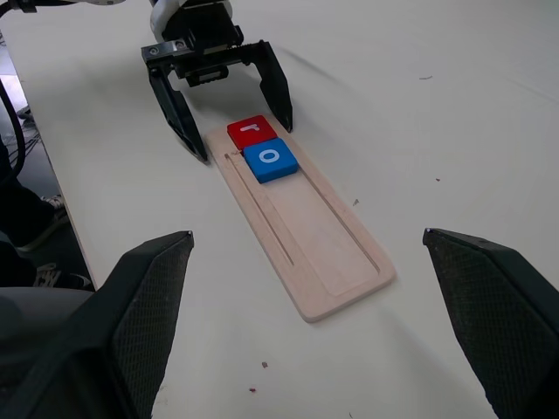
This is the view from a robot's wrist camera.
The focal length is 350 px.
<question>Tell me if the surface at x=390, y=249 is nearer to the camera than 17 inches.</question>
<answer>Yes</answer>
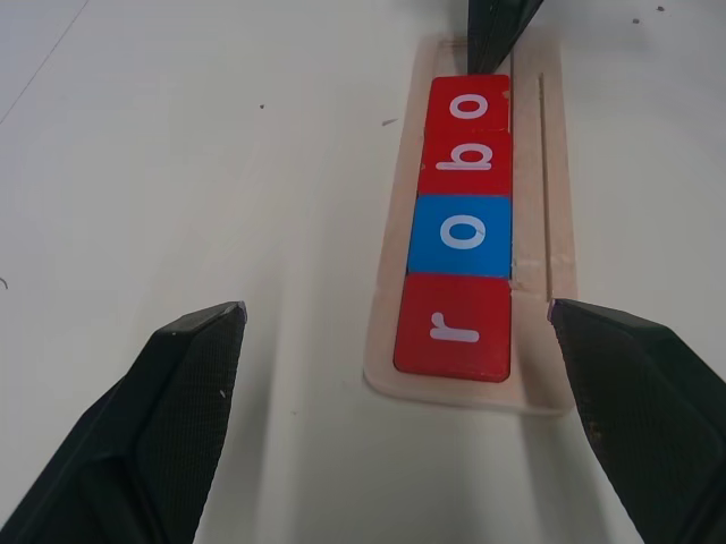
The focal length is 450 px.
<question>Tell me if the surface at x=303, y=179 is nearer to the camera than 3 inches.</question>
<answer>No</answer>
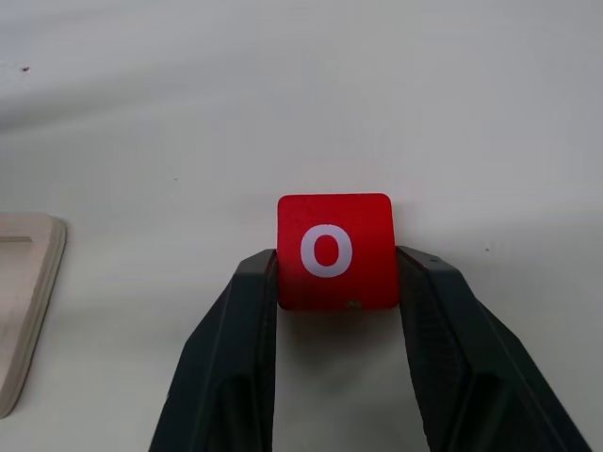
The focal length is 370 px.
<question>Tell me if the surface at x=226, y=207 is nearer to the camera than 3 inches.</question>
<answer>No</answer>
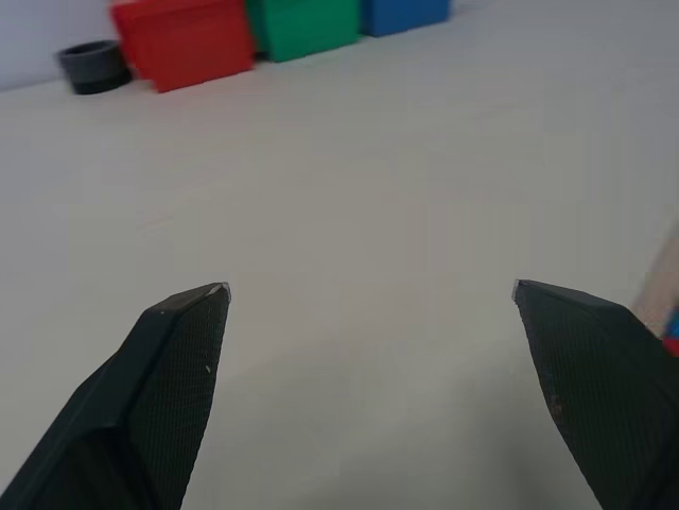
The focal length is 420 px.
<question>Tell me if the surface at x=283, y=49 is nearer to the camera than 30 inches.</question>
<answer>Yes</answer>
